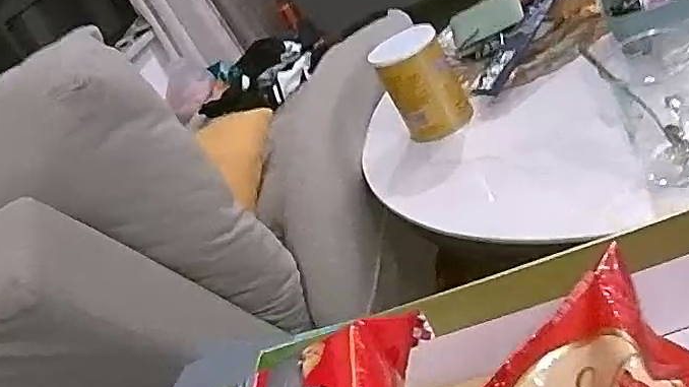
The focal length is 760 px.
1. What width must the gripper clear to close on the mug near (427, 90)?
Measured across, the mug near (427, 90) comes to 7.9 cm.
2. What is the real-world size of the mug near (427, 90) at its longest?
Lengthwise, the mug near (427, 90) comes in at around 13.3 cm.
